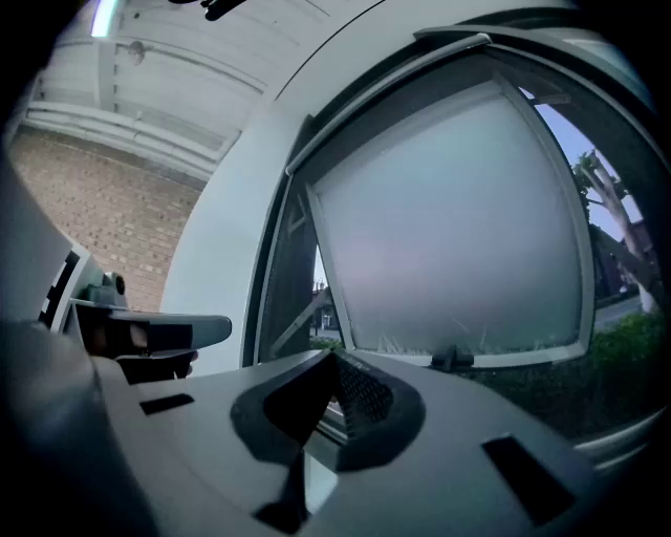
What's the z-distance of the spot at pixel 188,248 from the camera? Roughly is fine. about 39 cm
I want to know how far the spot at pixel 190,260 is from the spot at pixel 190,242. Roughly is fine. about 6 cm
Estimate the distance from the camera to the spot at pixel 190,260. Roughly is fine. about 39 cm
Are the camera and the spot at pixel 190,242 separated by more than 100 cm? no
